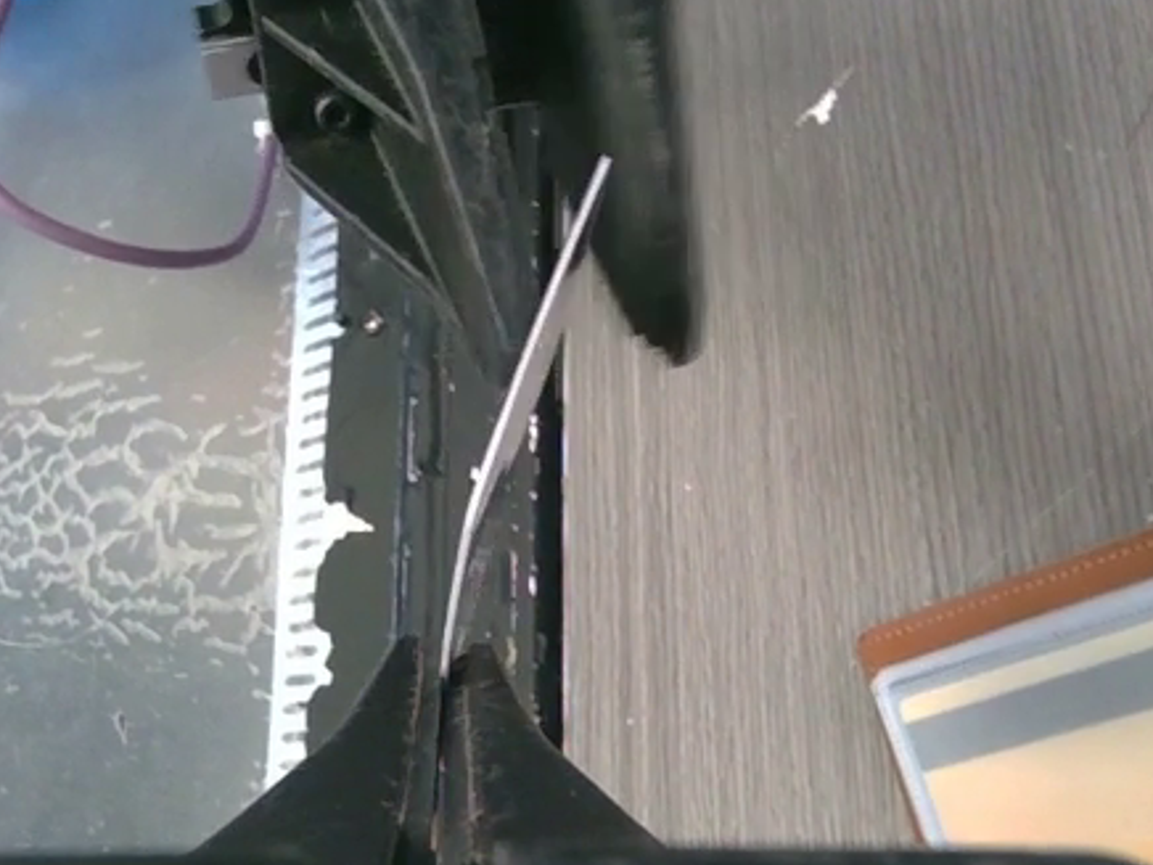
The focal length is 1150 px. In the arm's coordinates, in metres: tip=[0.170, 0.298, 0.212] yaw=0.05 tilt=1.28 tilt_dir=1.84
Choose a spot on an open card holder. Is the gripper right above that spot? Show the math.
Open card holder: pixel (1048, 591)
Spot straight below the gripper: (894, 799)
Offset right in the image: about 0.047 m
Offset up in the image: about 0.047 m
Image right, in the arm's axes = (cos(yaw), sin(yaw)) = (cos(0.05), sin(0.05)) = (0.999, 0.050)
Image up, in the arm's axes = (-sin(yaw), cos(yaw)) = (-0.050, 0.999)
Move = offset right * image right + offset up * image up = 0.047 * (0.999, 0.050) + 0.047 * (-0.050, 0.999) = (0.045, 0.049) m
Target = tip + move = (0.170, 0.298) + (0.045, 0.049) = (0.215, 0.347) m
Distance to move = sqrt(0.045^2 + 0.049^2) = 0.067 m
Lined up (within 0.02 m)? 0.067 >= 0.02, so no
